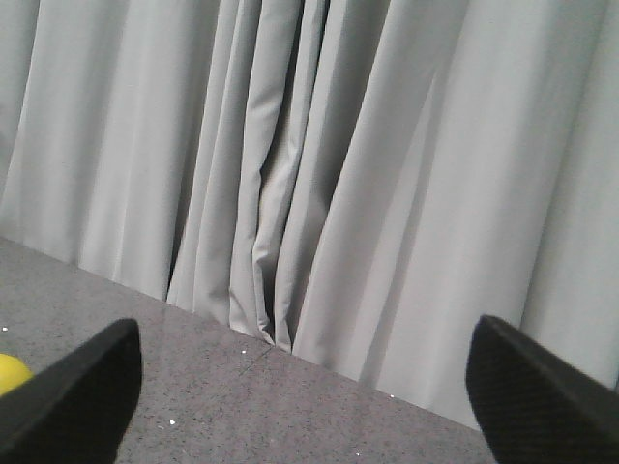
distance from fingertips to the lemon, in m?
The lemon sits 0.383m from the gripper's fingertips.

